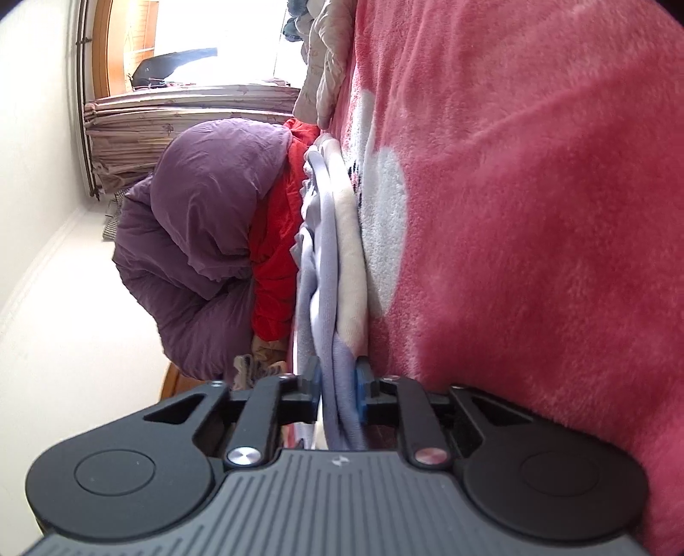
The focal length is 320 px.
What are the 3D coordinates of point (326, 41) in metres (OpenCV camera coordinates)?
(-0.014, -0.303, 0.303)

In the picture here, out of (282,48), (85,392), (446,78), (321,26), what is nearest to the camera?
(446,78)

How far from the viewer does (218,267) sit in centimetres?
77.6

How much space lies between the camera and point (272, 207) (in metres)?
0.724

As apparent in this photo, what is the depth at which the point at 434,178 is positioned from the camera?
0.369ft

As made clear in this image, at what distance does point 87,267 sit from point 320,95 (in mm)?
2309

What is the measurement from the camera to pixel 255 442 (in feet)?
0.197

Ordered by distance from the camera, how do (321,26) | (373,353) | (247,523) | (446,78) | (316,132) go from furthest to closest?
(316,132), (321,26), (373,353), (446,78), (247,523)

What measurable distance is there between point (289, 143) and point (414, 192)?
30.05 inches

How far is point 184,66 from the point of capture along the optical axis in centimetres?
207.1

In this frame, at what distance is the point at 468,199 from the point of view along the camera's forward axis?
90mm

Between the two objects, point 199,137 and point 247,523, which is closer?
point 247,523

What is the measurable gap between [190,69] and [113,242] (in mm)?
1658

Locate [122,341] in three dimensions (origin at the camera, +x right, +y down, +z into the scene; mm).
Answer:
(-1256, 307, 1524)

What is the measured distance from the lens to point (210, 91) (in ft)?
5.863

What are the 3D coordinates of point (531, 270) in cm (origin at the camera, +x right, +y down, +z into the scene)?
(4.5, -0.4, 6.4)

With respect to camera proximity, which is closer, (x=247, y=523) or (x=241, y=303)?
(x=247, y=523)

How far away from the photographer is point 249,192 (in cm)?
68.7

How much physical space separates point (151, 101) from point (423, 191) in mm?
2498

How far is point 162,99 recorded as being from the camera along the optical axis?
5.688 feet

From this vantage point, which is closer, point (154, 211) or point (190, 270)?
point (154, 211)

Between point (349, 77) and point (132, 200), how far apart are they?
0.778 meters

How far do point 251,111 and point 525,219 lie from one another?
88.60 inches
